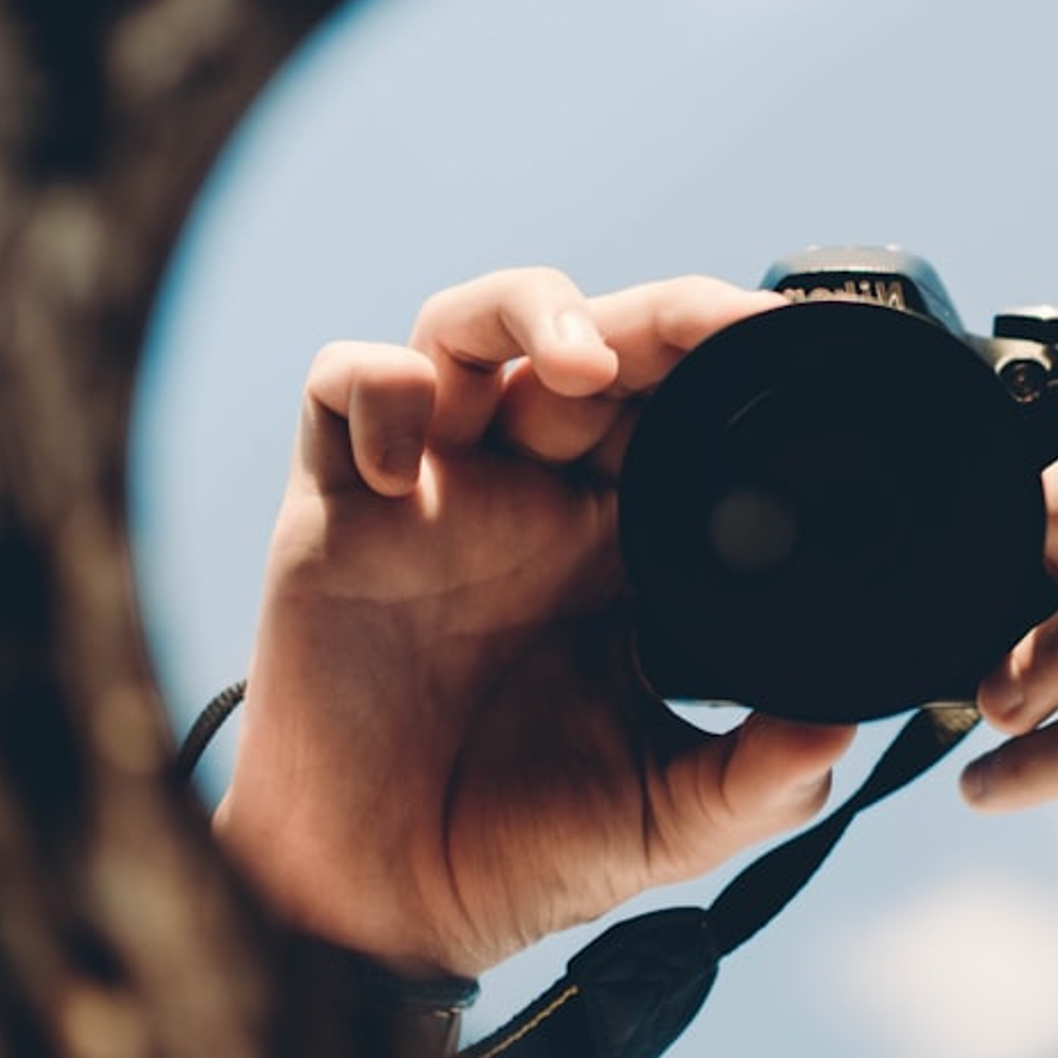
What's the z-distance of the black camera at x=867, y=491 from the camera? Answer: 0.281 meters
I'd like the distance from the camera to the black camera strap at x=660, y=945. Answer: 0.320 meters
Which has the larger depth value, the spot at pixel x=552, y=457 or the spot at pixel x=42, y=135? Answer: The spot at pixel x=552, y=457
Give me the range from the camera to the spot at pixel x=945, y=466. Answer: 0.284 meters
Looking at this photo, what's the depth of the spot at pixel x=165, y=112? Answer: 0.196 meters
